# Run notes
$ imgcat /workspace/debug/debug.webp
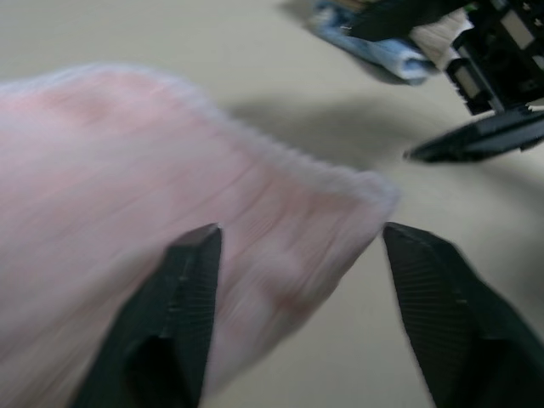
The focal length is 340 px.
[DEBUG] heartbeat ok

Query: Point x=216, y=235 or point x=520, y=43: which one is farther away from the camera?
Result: point x=520, y=43
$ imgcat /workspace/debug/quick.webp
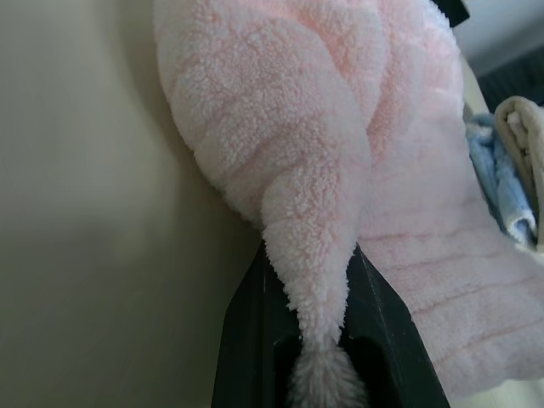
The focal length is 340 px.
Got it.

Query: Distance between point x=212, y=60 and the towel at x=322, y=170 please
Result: about 0.035 meters
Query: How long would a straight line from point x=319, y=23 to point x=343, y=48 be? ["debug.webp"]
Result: about 0.041 meters
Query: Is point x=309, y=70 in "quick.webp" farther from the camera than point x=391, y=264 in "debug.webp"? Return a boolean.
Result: false
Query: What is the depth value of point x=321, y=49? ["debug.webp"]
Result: about 0.357 meters
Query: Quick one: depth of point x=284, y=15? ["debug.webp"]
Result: about 0.390 meters
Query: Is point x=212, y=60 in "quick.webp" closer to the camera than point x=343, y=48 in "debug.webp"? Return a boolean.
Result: true
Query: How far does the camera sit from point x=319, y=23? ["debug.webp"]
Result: about 0.376 meters
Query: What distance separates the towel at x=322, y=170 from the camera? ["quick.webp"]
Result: about 0.065 meters
